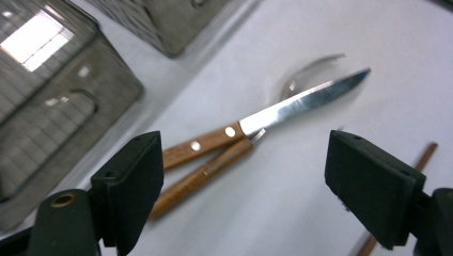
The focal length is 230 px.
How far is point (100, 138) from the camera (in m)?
0.185
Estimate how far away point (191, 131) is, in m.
0.188
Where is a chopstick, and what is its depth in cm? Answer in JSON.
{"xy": [369, 245], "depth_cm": 16.1}
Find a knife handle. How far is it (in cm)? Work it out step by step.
Position in the image: (222, 137)
Edges: (198, 137), (205, 153)
Span in the image = √((205 − 198)² + (153 − 137)²) = 17 px
Physical span ≈ 1.3 cm
Distance from the camera = focal length × physical span ÷ span in the image = 230 × 1.3 ÷ 17 = 17.6 cm
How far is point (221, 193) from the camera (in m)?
0.174
